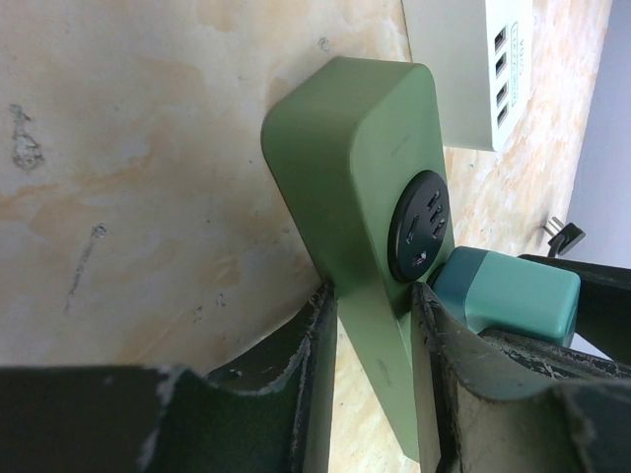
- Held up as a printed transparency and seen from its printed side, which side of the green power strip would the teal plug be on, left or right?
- Right
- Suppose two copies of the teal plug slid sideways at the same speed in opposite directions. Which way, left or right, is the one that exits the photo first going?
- Right
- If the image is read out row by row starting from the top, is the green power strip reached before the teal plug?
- Yes
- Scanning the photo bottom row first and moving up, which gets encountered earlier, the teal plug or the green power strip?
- The teal plug
